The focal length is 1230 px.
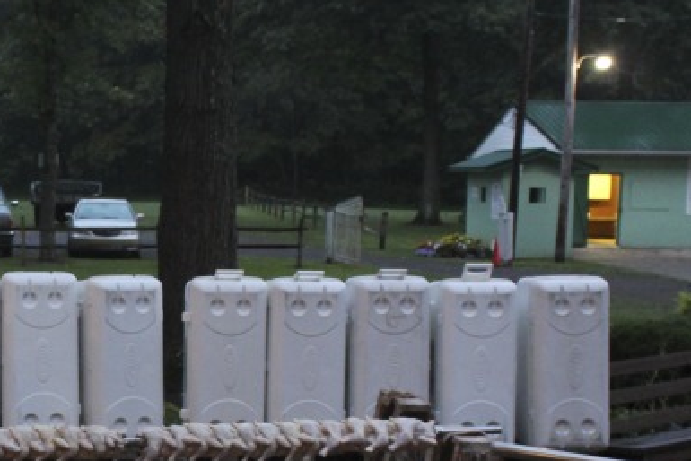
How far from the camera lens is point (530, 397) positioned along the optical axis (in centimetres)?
740

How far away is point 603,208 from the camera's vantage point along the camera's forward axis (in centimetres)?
3751

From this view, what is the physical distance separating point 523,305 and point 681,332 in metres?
2.13

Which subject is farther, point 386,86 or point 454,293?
point 386,86

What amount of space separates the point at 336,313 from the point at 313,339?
214 mm

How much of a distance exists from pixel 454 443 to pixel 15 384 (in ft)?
9.87

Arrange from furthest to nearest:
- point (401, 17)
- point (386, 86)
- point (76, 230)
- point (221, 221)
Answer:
point (386, 86)
point (401, 17)
point (76, 230)
point (221, 221)

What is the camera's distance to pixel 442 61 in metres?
51.0

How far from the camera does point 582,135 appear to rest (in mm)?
35438

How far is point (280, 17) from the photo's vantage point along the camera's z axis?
48.0 meters

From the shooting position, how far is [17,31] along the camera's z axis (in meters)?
28.0

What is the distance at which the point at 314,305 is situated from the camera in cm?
720

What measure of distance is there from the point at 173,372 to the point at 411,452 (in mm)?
3512

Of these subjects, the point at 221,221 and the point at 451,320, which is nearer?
the point at 451,320

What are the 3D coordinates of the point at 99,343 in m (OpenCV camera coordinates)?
(-1.41, 0.65, 6.97)

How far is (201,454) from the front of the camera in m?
5.56

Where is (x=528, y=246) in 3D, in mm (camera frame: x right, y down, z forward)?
(4698, 422, 32278)

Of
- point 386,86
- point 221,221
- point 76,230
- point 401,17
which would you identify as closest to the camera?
point 221,221

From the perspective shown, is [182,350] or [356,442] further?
[182,350]

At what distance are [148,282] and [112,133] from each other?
66.8 meters

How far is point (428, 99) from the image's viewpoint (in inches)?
1937

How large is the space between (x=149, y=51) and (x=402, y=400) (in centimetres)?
6785

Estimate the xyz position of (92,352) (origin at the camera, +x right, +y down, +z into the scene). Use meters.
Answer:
(-1.46, 0.71, 7.00)
